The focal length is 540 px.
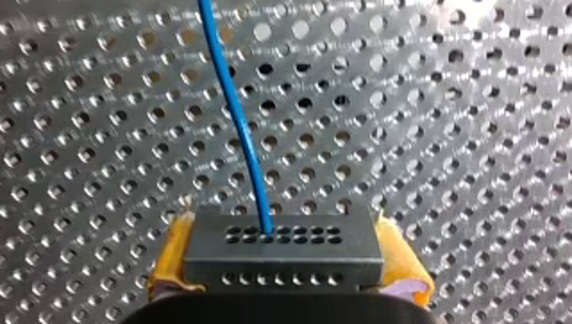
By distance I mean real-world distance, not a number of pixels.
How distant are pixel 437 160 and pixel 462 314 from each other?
0.334 feet

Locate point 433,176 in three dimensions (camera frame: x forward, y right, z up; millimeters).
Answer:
(306, 83, -8)

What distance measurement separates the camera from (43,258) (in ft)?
1.018

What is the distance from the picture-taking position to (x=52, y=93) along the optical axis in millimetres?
282

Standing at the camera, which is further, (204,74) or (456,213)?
(456,213)

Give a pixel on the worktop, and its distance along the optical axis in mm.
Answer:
(474,151), 302 mm

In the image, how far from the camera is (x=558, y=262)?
32.6 cm

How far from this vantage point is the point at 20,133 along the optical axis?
0.944 ft

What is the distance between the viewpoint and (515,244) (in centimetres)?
32.1

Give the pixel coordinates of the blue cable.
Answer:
(229,97)

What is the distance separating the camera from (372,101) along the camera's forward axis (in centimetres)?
29.5

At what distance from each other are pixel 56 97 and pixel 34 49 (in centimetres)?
2.6

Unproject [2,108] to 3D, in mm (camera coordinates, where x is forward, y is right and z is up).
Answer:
(284, -150, 28)

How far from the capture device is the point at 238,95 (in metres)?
0.287

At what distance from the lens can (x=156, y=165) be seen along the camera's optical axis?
29.7 centimetres

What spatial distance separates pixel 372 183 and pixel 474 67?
0.082 meters

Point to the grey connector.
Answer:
[283, 244]

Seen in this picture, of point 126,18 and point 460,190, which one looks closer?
point 126,18

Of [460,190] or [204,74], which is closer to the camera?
[204,74]

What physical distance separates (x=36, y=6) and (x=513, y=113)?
25.6cm
